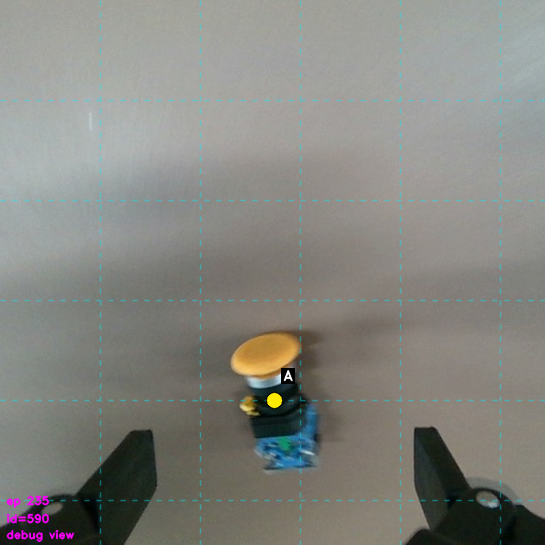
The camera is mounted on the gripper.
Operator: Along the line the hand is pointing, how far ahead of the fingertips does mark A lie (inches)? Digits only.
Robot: 3.2
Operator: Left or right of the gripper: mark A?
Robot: left
